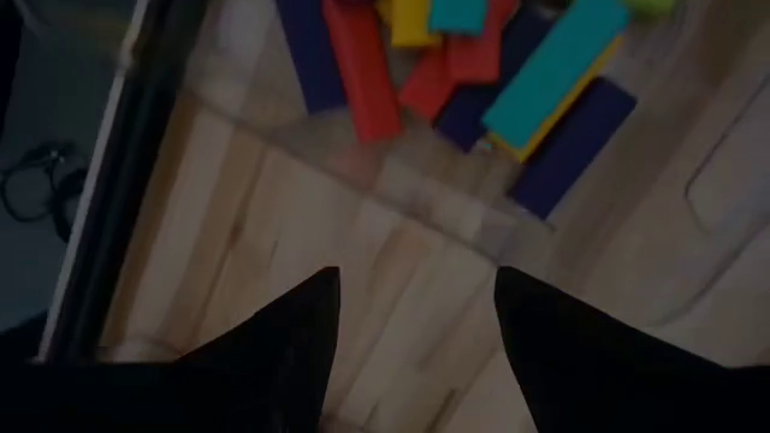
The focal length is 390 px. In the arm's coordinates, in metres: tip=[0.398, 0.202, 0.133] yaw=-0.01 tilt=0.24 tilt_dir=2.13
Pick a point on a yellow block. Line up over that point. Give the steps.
Yellow block: pixel (522, 154)
Where the gripper would land: (433, 221)
Gap right in the image ~ 0.046 m
Gap up in the image ~ 0.039 m
Image right, in the arm's axes = (cos(yaw), sin(yaw)) = (cos(-0.01), sin(-0.01)) = (1.000, -0.010)
Image up, in the arm's axes = (-sin(yaw), cos(yaw)) = (0.010, 1.000)
Move = gap right * image right + gap up * image up = 0.046 * (1.000, -0.010) + 0.039 * (0.010, 1.000) = (0.046, 0.039) m
New position = tip + move = (0.398, 0.202) + (0.046, 0.039) = (0.444, 0.241) m
Length of the move = sqrt(0.046**2 + 0.039**2) = 0.060 m
Lined up before the move (within 0.02 m)? 0.060 >= 0.02, so no
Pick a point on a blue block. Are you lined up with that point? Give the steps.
Blue block: pixel (575, 140)
Where the gripper would land: (433, 221)
Gap right in the image ~ 0.072 m
Gap up in the image ~ 0.047 m
Image right, in the arm's axes = (cos(yaw), sin(yaw)) = (cos(-0.01), sin(-0.01)) = (1.000, -0.010)
Image up, in the arm's axes = (-sin(yaw), cos(yaw)) = (0.010, 1.000)
Move = gap right * image right + gap up * image up = 0.072 * (1.000, -0.010) + 0.047 * (0.010, 1.000) = (0.072, 0.046) m
New position = tip + move = (0.398, 0.202) + (0.072, 0.046) = (0.470, 0.248) m
Length of the move = sqrt(0.072**2 + 0.046**2) = 0.085 m
Lined up (within 0.02 m)? 0.085 >= 0.02, so no
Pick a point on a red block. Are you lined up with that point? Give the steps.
Red block: pixel (356, 49)
Where the gripper would land: (433, 221)
Gap right in the image ~ -0.038 m
Gap up in the image ~ 0.090 m
Image right, in the arm's axes = (cos(yaw), sin(yaw)) = (cos(-0.01), sin(-0.01)) = (1.000, -0.010)
Image up, in the arm's axes = (-sin(yaw), cos(yaw)) = (0.010, 1.000)
Move = gap right * image right + gap up * image up = -0.038 * (1.000, -0.010) + 0.090 * (0.010, 1.000) = (-0.037, 0.090) m
New position = tip + move = (0.398, 0.202) + (-0.037, 0.090) = (0.361, 0.292) m
Length of the move = sqrt((-0.037)**2 + 0.090**2) = 0.097 m
Lined up (within 0.02 m)? 0.097 >= 0.02, so no
